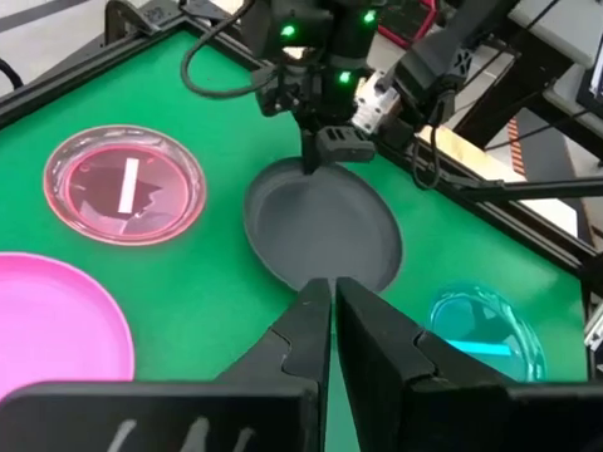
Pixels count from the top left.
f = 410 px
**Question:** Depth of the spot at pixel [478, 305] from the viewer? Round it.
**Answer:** 52 centimetres

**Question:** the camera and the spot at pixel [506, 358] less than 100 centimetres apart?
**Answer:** yes

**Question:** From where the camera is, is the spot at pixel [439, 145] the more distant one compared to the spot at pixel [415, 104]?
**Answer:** yes

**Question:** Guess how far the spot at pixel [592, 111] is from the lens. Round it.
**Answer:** 87 centimetres

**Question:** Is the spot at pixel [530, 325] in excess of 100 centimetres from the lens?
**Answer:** no

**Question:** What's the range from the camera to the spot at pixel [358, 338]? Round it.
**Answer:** 8 centimetres

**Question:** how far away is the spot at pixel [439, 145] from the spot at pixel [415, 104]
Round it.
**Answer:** 19 centimetres

